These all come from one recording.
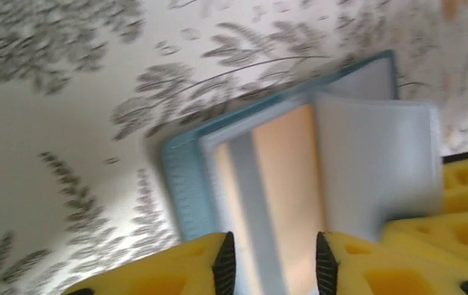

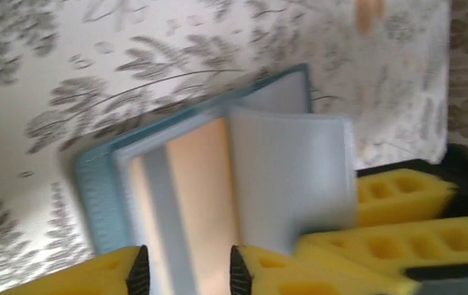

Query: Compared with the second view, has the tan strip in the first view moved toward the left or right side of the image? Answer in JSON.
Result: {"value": "right"}
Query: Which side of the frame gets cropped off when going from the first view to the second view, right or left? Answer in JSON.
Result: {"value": "left"}
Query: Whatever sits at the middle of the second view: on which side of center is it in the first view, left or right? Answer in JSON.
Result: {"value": "right"}
